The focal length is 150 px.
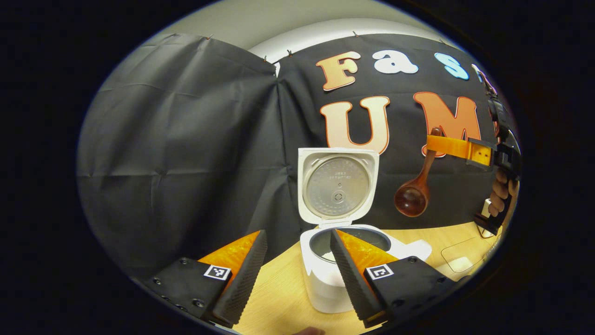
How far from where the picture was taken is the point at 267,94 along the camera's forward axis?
875mm

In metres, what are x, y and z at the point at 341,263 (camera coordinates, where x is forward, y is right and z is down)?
(0.097, 0.037, 0.088)

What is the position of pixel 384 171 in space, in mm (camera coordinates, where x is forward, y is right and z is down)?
(552, 369, 8)

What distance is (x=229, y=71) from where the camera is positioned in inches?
25.41

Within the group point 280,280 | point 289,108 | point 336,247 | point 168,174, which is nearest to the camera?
point 336,247

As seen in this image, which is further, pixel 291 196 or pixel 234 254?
pixel 291 196

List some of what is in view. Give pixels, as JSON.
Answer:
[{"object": "white rice cooker", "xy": [325, 284]}, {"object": "wooden spoon", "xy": [414, 193]}]

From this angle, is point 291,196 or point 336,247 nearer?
point 336,247

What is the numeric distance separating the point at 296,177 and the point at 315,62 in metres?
0.87

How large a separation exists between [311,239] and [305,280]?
0.15 m

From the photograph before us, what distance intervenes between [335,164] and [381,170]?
0.29 meters

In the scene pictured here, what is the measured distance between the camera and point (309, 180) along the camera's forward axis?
1.340 feet

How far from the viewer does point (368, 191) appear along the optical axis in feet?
1.40

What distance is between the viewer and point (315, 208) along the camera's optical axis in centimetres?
42.7

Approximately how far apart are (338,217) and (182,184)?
590 millimetres

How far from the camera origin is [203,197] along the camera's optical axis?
1.729ft

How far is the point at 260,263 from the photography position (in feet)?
0.36

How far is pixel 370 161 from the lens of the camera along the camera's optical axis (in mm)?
403
